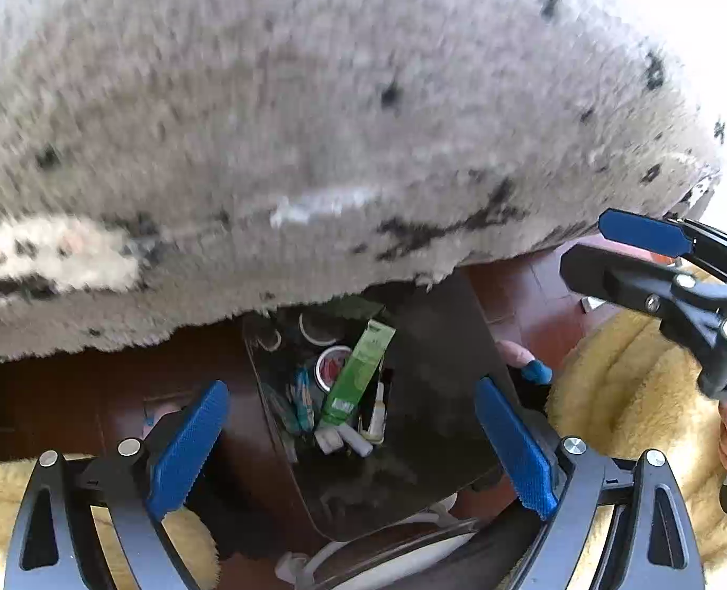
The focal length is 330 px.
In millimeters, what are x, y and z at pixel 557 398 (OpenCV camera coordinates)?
(231, 123, 324)

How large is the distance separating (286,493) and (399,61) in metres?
0.49

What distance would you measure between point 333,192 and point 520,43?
0.278 ft

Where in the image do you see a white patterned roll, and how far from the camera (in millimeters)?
[328,439], 393 millimeters

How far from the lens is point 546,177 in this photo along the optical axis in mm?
144

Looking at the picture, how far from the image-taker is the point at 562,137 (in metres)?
0.12

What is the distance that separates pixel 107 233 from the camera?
3.31 inches

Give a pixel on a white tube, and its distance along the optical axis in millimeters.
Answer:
[357,444], 390 millimeters

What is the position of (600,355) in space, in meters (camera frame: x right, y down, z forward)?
(0.280, 0.072, 0.305)

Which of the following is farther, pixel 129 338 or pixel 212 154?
pixel 129 338

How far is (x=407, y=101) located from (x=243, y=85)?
47 mm

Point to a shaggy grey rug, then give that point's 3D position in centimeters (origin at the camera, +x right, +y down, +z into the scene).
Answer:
(301, 135), at (-1.8, -4.6, 8.4)

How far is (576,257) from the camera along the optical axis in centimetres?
9.9

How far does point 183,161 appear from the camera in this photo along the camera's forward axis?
0.248ft

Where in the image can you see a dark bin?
(438,367)

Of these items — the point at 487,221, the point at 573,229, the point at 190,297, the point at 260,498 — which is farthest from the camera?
the point at 260,498

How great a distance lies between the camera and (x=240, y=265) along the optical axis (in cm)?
13.2

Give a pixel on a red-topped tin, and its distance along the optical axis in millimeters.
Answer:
[333, 365], 429 millimeters

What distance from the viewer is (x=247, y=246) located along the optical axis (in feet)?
0.40

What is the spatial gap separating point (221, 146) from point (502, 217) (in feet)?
0.50

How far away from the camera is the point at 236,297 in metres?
0.16

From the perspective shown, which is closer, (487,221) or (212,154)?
(212,154)
